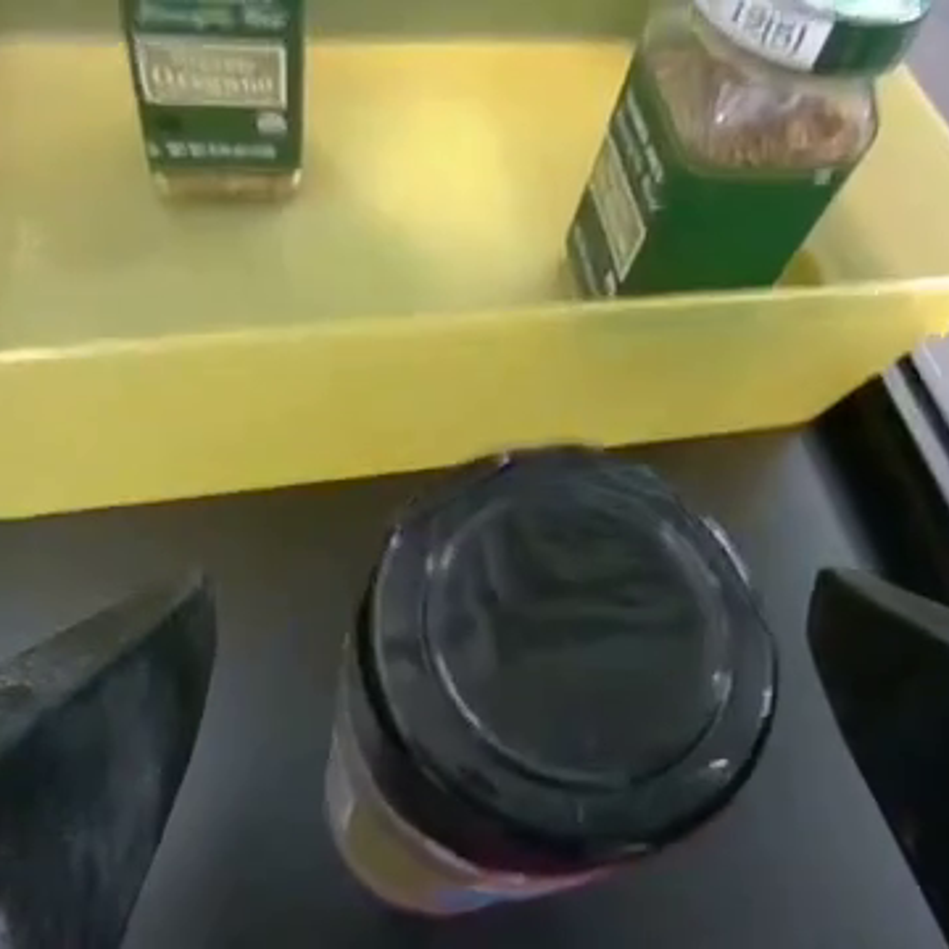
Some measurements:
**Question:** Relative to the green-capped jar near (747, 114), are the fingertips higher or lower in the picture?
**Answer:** lower

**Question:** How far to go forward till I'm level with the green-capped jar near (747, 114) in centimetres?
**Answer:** 8.3

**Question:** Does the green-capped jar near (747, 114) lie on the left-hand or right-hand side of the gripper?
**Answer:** right

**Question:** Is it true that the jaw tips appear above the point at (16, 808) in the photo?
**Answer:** yes

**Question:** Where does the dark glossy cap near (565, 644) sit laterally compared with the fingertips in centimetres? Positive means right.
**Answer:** 0.1

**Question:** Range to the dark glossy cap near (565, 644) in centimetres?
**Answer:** 8.6

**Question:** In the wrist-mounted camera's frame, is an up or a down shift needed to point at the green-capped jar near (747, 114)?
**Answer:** up

